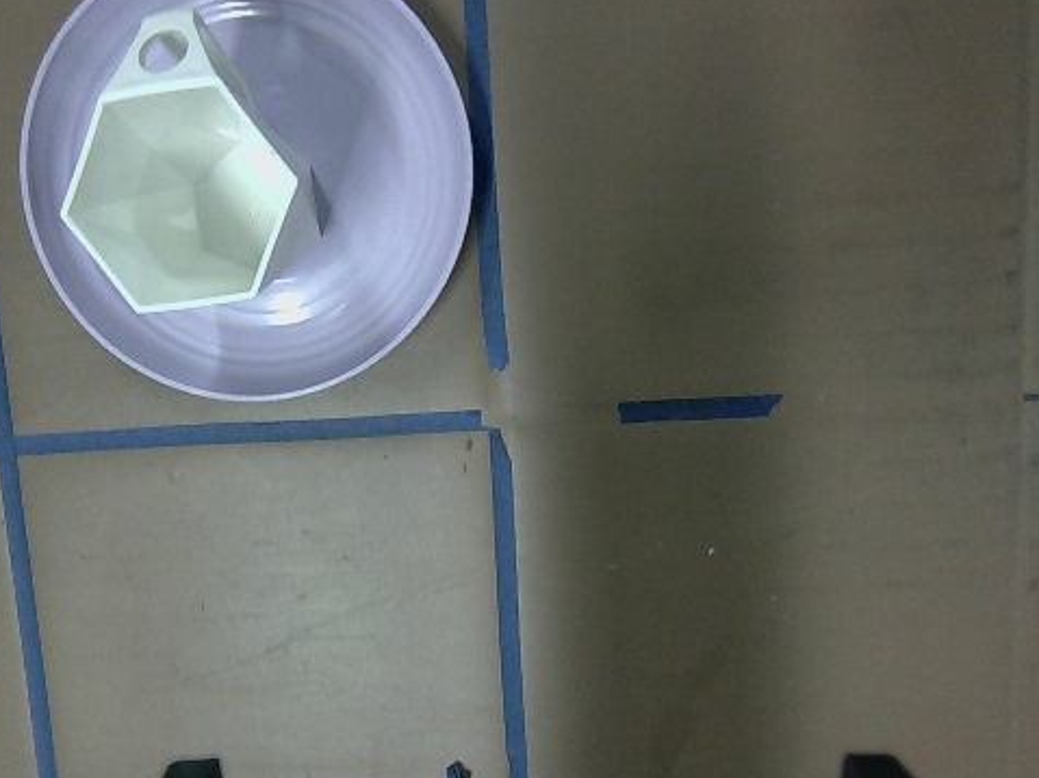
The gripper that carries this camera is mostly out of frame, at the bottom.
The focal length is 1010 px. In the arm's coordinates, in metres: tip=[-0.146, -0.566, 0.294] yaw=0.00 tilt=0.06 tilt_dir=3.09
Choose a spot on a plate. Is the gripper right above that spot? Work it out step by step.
Plate: pixel (350, 79)
Going straight down, the gripper lands at: (533, 457)
Offset right in the picture: about -0.077 m
Offset up in the picture: about 0.170 m
Picture right, in the arm's axes = (cos(yaw), sin(yaw)) = (cos(0.00), sin(0.00)) = (1.000, 0.000)
Picture up, in the arm's axes = (-sin(yaw), cos(yaw)) = (0.000, 1.000)
Move = offset right * picture right + offset up * picture up = -0.077 * (1.000, 0.000) + 0.170 * (0.000, 1.000) = (-0.077, 0.170) m
New position = tip + move = (-0.146, -0.566) + (-0.077, 0.170) = (-0.223, -0.396) m
Length of the move = sqrt((-0.077)^2 + 0.170^2) = 0.187 m
Lined up (within 0.02 m)? 0.187 >= 0.02, so no
